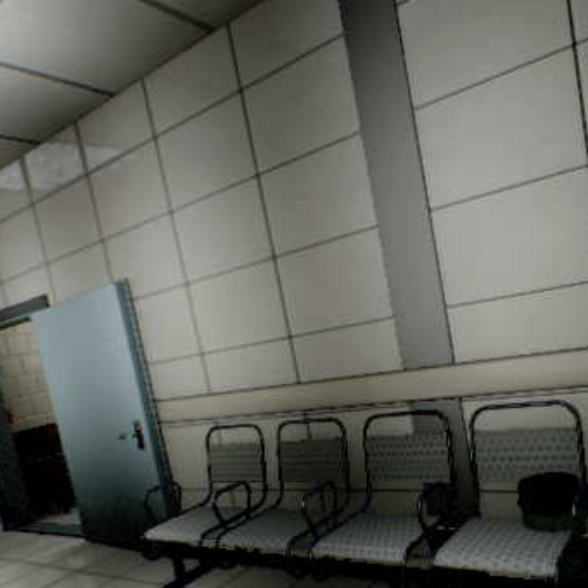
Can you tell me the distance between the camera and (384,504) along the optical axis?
9.98ft

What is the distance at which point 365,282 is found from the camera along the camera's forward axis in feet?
10.0

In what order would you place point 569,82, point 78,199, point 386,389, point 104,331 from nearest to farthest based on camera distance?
point 569,82
point 386,389
point 104,331
point 78,199

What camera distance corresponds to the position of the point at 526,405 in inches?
95.4

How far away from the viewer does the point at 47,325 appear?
16.2 feet

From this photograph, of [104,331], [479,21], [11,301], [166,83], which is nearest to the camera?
[479,21]

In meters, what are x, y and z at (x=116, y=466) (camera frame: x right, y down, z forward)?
(-1.35, 1.36, 4.40)

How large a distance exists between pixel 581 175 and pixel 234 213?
2073 mm

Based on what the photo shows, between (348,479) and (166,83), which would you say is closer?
(348,479)

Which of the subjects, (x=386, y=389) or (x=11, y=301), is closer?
(x=386, y=389)

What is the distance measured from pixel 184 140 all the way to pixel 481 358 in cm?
240

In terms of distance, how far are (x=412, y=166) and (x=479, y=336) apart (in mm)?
903

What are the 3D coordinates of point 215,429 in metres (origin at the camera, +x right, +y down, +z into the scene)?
(-0.52, 0.95, 3.83)

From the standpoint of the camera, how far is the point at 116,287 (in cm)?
411

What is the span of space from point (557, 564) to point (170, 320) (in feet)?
10.1

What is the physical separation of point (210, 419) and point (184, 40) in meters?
2.34

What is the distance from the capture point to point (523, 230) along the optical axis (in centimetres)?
250

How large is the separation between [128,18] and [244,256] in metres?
1.36

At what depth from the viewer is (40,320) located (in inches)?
197

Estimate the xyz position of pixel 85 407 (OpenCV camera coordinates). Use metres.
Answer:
(-1.63, 0.94, 4.64)

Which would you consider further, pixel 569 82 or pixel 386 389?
pixel 386 389

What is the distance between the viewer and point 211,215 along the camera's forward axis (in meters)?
3.79

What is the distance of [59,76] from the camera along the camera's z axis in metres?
3.94
